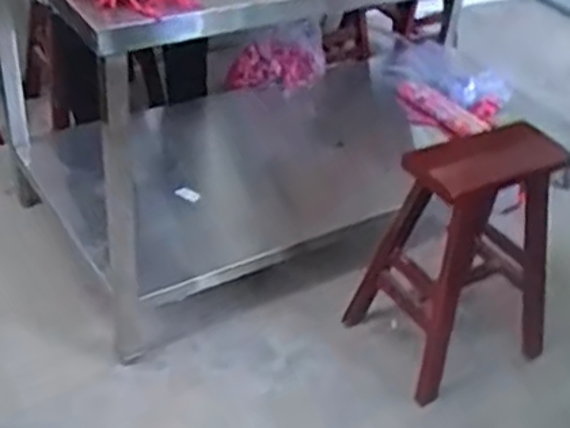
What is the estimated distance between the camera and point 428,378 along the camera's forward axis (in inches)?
70.10

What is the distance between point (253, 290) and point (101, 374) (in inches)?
15.09

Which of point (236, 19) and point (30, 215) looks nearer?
point (236, 19)

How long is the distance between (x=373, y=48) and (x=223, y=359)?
4.668 feet

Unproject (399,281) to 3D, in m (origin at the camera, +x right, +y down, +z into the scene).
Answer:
(0.264, 0.156, 1.888)

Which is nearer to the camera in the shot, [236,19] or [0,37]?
[236,19]

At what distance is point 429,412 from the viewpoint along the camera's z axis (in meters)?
1.73

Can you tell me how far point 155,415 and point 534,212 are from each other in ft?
2.92

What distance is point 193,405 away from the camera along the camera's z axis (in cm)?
167.5

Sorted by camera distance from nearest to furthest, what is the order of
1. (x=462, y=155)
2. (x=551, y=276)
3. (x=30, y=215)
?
1. (x=462, y=155)
2. (x=551, y=276)
3. (x=30, y=215)

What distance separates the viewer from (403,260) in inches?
69.10

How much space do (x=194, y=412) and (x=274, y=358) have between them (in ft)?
0.77

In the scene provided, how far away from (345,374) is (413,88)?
1006 millimetres

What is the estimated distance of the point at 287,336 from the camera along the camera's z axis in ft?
6.17

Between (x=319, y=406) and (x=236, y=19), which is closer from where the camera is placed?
(x=236, y=19)

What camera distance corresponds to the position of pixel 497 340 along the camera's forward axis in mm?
1834

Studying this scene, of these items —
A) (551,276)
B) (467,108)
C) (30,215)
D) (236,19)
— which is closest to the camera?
(236,19)

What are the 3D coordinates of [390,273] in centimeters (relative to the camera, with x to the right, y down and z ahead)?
(24.2, 13.7, 188.5)

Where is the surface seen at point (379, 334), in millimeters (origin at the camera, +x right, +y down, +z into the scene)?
(221, 283, 1923)

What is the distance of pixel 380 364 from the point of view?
1.84 metres

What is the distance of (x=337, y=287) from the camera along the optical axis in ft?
6.41

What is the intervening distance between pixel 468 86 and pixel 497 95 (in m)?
0.10

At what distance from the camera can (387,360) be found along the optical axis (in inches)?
72.78
